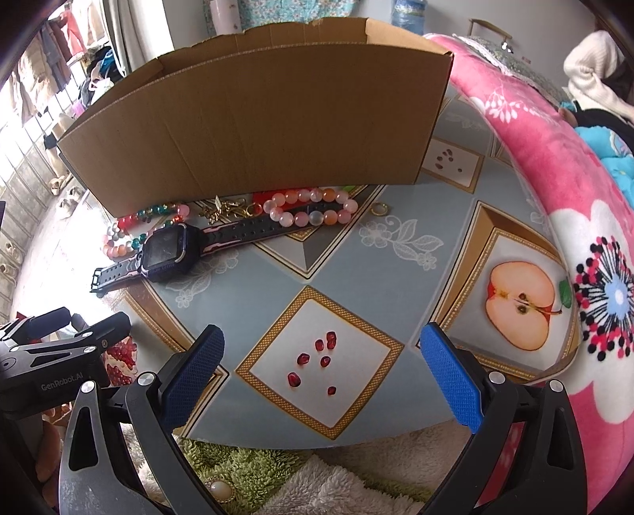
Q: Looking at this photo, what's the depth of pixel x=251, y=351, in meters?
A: That's 0.119m.
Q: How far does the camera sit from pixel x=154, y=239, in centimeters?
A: The depth is 15.3cm.
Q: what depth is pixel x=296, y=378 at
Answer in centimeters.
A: About 11.2cm from the camera.
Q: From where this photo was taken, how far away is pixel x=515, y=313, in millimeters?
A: About 118mm from the camera.
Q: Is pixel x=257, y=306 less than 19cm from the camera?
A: Yep.
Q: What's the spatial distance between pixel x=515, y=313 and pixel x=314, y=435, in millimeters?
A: Somewhere around 139mm.
